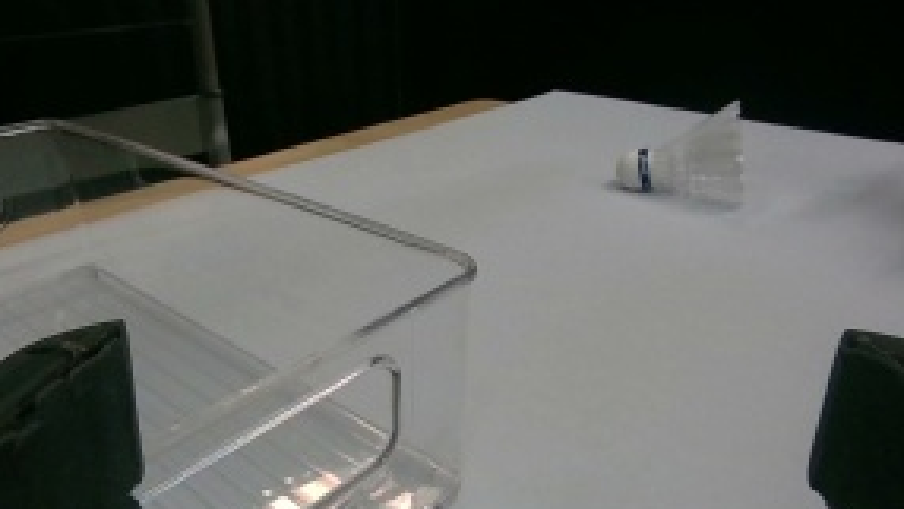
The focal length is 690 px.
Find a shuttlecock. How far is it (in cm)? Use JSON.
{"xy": [687, 162], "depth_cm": 44.8}
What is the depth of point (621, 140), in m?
0.562
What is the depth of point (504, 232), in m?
0.401
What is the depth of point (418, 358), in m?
0.170
